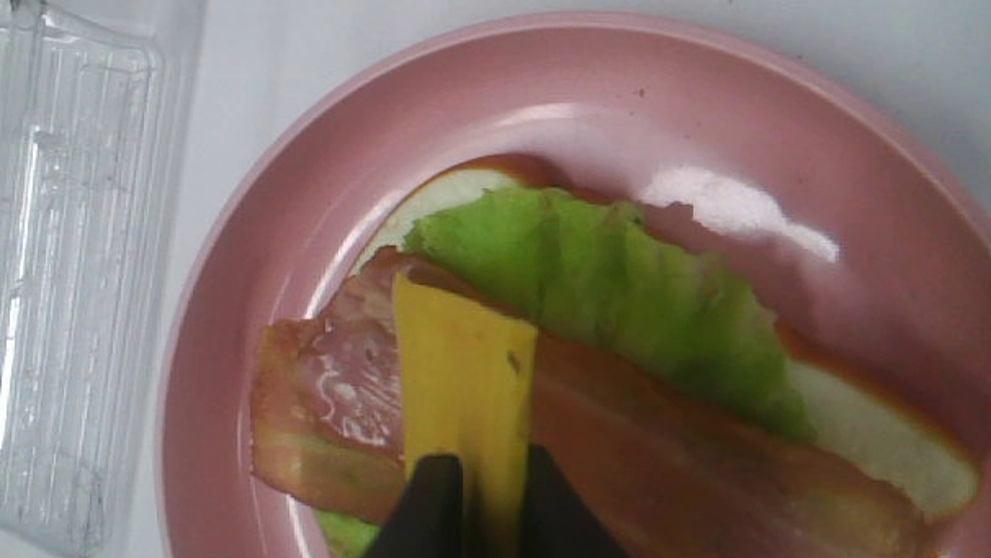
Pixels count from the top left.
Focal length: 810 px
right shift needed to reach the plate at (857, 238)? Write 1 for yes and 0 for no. 1
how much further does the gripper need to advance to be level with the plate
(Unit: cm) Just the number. 5.5
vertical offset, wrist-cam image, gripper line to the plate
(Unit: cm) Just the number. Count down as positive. -2.5
